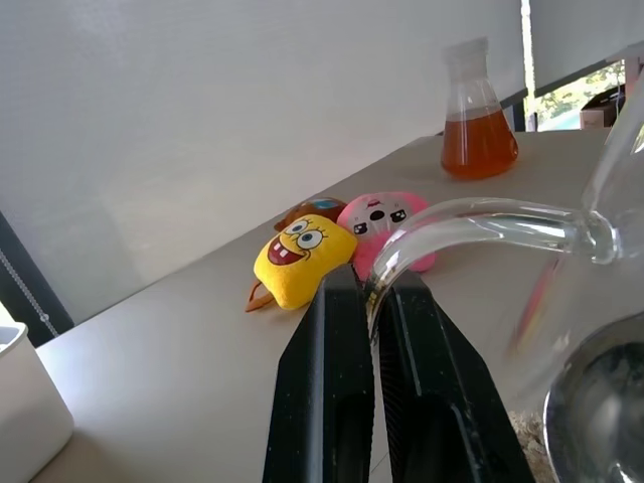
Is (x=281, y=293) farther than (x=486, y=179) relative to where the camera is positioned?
No

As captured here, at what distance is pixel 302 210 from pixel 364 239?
98 millimetres

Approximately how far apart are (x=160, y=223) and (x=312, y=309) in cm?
60.7

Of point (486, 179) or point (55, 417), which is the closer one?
point (55, 417)

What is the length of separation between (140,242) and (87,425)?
36.2 centimetres

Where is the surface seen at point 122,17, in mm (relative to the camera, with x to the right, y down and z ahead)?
(-277, -313, 541)

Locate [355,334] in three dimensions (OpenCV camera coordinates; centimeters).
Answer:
(0.6, 1.5, 6.7)

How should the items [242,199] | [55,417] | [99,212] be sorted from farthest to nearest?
[242,199], [99,212], [55,417]

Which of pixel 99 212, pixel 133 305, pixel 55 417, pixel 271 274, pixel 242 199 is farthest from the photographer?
pixel 242 199

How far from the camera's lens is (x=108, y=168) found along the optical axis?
57.1 cm

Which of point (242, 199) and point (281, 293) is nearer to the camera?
point (281, 293)

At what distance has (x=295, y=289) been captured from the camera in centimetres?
33.6

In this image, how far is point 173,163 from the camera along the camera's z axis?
61.8cm

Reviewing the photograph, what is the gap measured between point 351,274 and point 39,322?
2.037 ft

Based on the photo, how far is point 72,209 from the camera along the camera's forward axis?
55.7 centimetres

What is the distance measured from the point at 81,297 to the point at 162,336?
282 millimetres

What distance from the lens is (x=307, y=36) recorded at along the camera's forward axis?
0.69 metres

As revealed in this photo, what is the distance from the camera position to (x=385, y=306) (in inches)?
3.07

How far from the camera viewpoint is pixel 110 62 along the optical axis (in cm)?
54.4

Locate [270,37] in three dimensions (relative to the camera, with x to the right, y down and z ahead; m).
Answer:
(-0.087, -0.343, 0.656)

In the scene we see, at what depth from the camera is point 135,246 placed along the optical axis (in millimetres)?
611

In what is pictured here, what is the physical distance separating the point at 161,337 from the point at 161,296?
0.10 metres

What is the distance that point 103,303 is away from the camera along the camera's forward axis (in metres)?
0.60
